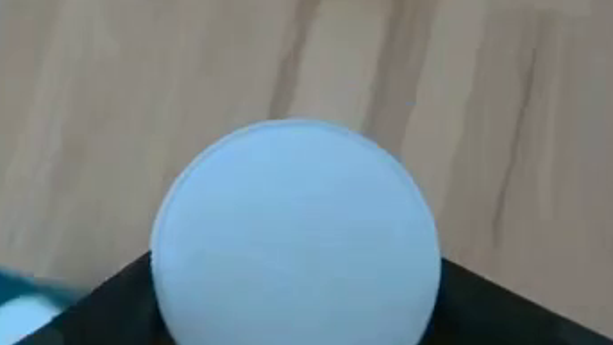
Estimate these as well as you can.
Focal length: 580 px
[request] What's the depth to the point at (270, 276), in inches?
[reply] The depth is 3.6 inches.
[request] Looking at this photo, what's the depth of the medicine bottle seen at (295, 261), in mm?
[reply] Approximately 92 millimetres.
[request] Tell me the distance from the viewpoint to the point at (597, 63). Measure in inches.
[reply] The point at (597, 63) sits about 11.5 inches away.
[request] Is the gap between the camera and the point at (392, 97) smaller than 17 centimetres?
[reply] No
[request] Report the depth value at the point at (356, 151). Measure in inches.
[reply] Looks like 3.8 inches.
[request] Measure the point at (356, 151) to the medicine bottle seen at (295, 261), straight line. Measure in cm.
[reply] Close to 2.1 centimetres.
